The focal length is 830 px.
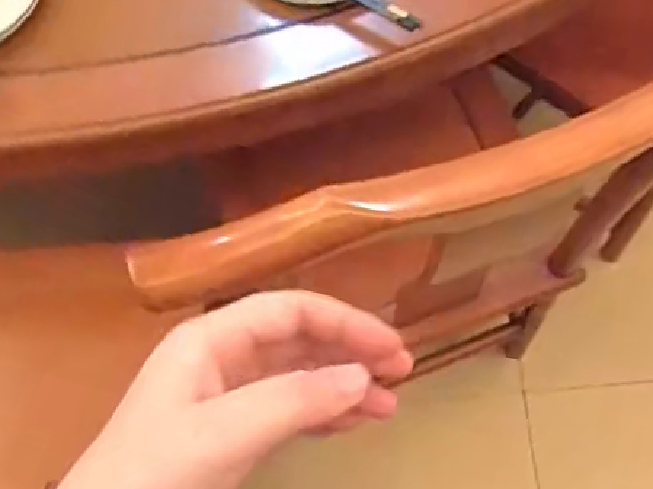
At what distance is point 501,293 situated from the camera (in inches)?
40.26

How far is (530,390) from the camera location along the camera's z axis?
4.467ft

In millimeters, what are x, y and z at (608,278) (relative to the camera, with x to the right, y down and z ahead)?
(482, 59, 1374)

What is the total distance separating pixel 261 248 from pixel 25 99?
40.7cm

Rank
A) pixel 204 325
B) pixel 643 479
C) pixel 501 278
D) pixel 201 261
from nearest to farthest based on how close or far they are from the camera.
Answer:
pixel 204 325, pixel 201 261, pixel 501 278, pixel 643 479

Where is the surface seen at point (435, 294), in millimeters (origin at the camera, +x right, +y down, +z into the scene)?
(131, 60, 985)

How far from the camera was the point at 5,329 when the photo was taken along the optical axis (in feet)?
3.549

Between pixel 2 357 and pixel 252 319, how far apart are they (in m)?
0.835

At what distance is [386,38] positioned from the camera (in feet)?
2.592

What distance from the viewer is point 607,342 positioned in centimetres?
134.7

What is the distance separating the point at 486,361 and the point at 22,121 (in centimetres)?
87.9

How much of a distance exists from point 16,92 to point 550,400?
95.4 cm

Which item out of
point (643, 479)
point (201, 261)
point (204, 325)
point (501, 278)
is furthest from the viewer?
point (643, 479)

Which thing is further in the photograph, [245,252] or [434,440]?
[434,440]

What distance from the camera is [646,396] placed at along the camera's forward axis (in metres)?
1.322

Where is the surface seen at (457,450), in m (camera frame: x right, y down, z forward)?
(0.222, 0.347, 1.395)

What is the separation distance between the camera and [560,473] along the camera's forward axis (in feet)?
4.365

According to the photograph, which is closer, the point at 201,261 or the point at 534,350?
the point at 201,261

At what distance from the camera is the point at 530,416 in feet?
4.433

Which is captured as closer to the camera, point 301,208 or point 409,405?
point 301,208

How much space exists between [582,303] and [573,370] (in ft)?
0.368

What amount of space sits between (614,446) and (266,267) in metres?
1.026

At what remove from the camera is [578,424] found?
4.411 feet
